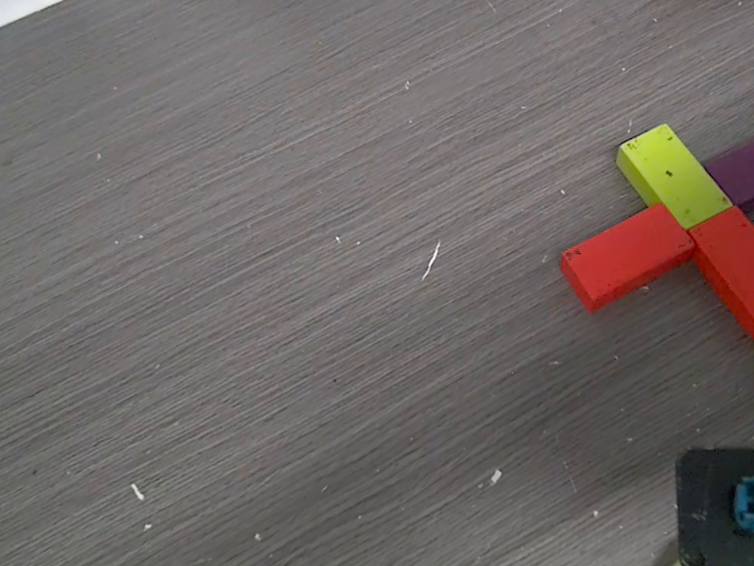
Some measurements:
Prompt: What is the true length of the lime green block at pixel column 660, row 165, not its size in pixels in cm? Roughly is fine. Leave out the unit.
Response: 6

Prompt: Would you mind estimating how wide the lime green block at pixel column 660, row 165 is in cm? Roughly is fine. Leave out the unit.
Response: 3

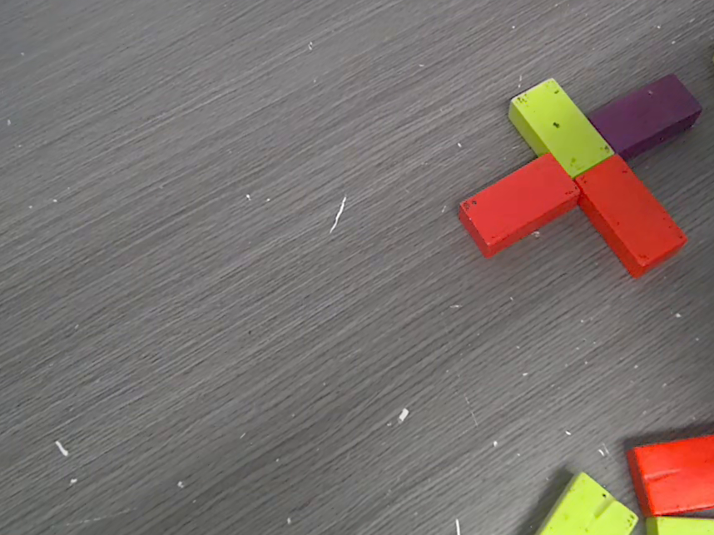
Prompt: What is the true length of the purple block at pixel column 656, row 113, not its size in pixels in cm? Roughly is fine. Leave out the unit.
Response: 6

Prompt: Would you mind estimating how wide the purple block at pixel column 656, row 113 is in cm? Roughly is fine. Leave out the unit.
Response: 3

